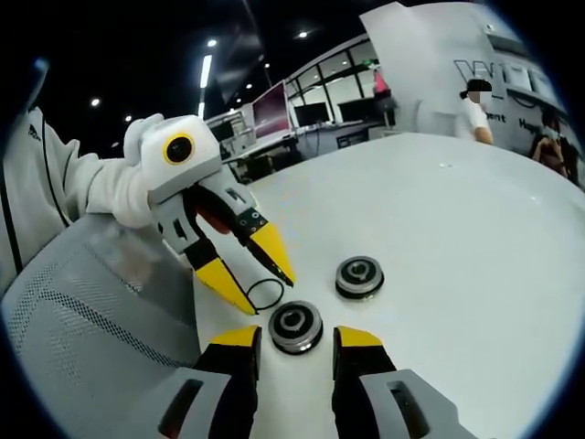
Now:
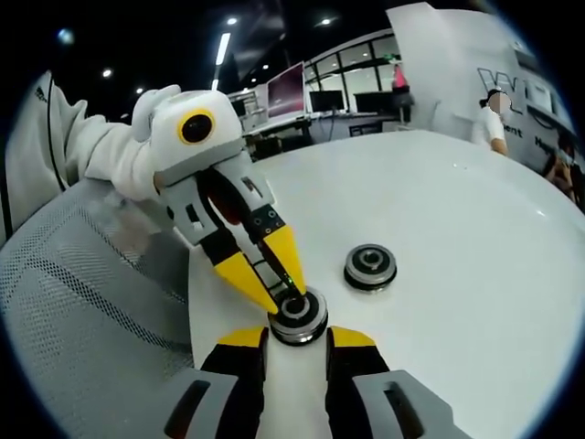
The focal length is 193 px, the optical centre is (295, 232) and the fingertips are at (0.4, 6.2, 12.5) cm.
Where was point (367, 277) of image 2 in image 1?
[356, 287]
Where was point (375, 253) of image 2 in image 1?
[362, 265]
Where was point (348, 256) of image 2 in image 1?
[338, 269]
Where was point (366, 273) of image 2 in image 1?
[355, 284]
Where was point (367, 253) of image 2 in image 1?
[355, 265]
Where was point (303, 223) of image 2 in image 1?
[295, 241]
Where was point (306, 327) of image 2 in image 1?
[303, 336]
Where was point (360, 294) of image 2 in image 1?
[352, 303]
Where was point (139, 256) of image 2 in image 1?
[142, 283]
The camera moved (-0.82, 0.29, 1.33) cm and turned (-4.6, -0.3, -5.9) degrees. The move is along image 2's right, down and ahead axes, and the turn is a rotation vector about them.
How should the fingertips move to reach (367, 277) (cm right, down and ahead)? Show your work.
In image 1: (356, 287)
Lens distortion: too large to triangulate
Depth by eye ~ 13.3 cm
Right of the camera ~ 5.4 cm
Down from the camera ~ 3.3 cm
Offset = (right, down, depth) - fingertips = (5.4, 3.3, 13.3) - (0.4, 6.2, 12.5) = (5.0, -2.9, 0.8) cm
Would the fingertips close on that exact spot? no
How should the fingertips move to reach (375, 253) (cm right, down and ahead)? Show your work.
In image 1: (362, 265)
Lens distortion: too large to triangulate
Depth by eye ~ 14.7 cm
Right of the camera ~ 6.5 cm
Down from the camera ~ 1.7 cm
Offset = (right, down, depth) - fingertips = (6.5, 1.7, 14.7) - (0.4, 6.2, 12.5) = (6.1, -4.5, 2.2) cm
Would the fingertips close on that exact spot? no
